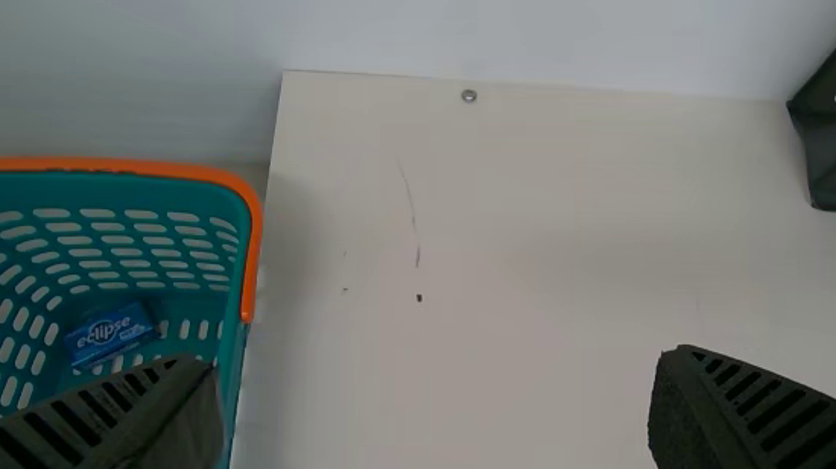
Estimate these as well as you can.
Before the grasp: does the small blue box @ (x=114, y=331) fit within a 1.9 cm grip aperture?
no
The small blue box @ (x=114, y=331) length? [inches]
Roughly 3.0 in at its longest.
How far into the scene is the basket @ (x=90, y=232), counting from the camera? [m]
It's roughly 0.492 m from the lens.
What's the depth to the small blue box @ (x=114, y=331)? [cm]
55.3 cm or so.
